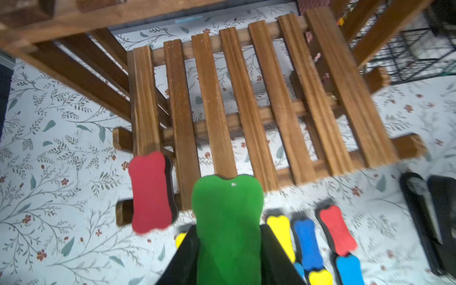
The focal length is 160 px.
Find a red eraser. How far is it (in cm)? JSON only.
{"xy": [150, 192], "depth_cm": 15.0}
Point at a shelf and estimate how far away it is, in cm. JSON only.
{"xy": [243, 99], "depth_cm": 19.4}
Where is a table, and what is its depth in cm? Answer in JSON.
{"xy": [61, 148], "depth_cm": 34.9}
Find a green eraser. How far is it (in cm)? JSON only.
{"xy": [228, 222], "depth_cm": 8.4}
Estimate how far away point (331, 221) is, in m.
0.27
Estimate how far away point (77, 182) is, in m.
0.33
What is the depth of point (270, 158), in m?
0.18
